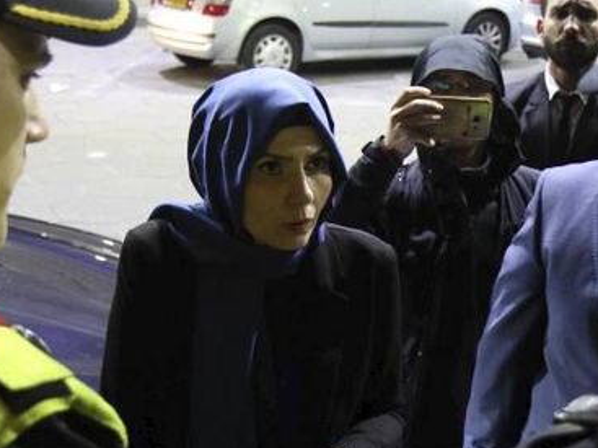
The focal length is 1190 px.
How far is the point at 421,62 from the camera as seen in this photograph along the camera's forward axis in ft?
11.8

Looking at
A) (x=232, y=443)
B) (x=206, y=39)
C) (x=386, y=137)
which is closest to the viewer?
(x=232, y=443)

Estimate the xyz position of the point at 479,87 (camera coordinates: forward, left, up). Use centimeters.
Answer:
(345, -52, 40)

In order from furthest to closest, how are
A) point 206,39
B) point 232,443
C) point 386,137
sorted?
1. point 206,39
2. point 386,137
3. point 232,443

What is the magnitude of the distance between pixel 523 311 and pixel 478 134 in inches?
39.2

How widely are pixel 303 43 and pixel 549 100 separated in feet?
24.1

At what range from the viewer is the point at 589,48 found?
13.4 feet

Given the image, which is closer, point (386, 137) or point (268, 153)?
point (268, 153)

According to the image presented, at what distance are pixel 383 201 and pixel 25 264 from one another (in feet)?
3.74

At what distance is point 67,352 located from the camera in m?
3.10

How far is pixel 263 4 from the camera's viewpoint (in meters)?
10.8

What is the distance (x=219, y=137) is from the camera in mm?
2416

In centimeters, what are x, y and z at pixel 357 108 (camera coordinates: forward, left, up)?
(1011, -50, 98)

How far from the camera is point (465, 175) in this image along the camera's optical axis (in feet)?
10.8

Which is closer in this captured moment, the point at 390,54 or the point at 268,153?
the point at 268,153

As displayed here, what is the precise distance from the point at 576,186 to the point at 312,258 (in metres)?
0.53

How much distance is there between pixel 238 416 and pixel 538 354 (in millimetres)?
627

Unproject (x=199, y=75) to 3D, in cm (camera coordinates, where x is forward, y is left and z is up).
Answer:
(1149, 96, 143)

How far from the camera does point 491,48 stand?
12.2 ft

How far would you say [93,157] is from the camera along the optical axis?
8.39m

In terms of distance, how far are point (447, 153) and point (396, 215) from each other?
22cm

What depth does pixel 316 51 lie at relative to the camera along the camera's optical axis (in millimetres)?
11250
